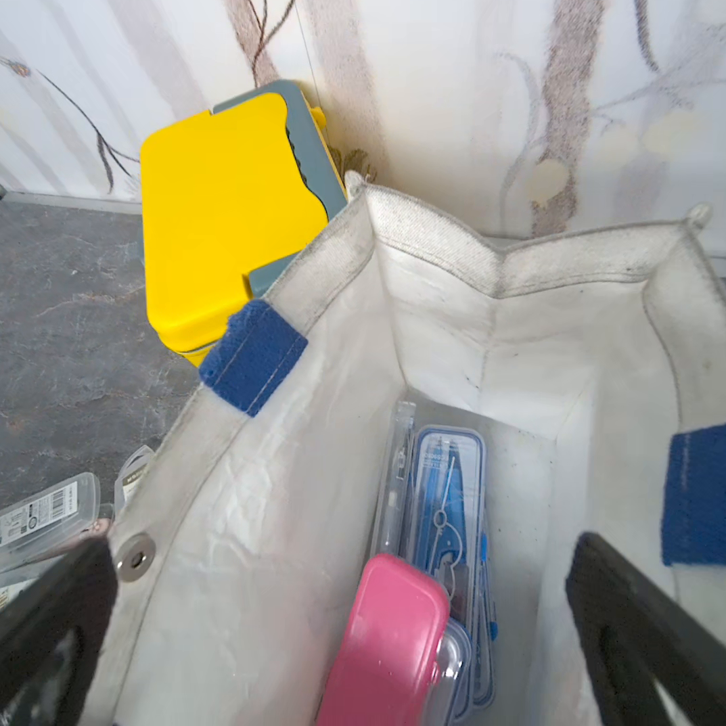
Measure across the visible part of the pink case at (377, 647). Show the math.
True span: about 5.2 cm
Edge pixels: (344, 636), (437, 667)
Apparent span = sqrt((437 - 344)^2 + (667 - 636)^2) = 98 px
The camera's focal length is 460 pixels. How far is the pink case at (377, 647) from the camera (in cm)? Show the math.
Distance from the camera = focal length * true span / apparent span = 460 * 5.2 / 98 = 24.4 cm
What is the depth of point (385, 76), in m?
0.372
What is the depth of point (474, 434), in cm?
33.5
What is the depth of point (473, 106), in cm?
36.6
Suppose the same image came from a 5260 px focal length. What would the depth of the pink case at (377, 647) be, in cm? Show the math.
Distance from the camera = focal length * true span / apparent span = 5260 * 5.2 / 98 = 279.1 cm
